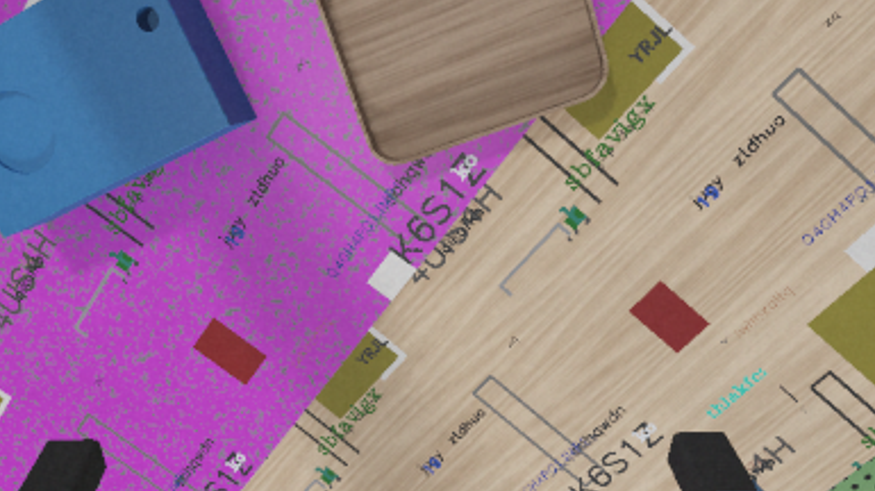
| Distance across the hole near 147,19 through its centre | 0.4 in |
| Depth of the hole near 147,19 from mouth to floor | 0.5 in |
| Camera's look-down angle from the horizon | 75 degrees |
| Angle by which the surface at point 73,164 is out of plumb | 90 degrees |
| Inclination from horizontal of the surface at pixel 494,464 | 0 degrees |
